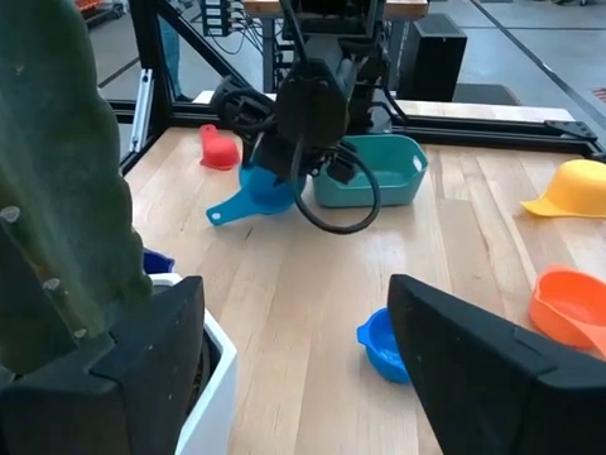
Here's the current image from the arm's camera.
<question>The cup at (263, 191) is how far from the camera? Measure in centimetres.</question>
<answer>51.1 centimetres, roughly.</answer>
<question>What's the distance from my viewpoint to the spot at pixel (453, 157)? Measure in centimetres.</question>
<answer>Roughly 68.7 centimetres.</answer>
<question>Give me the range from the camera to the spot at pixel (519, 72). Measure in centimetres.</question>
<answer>Depth: 362.7 centimetres.</answer>
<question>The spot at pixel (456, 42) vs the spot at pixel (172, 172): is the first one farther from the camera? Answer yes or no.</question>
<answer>Yes</answer>
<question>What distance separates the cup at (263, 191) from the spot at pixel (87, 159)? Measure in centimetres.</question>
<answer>roughly 38.3 centimetres</answer>
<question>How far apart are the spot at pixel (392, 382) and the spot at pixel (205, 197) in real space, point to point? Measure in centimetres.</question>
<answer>Roughly 35.8 centimetres.</answer>
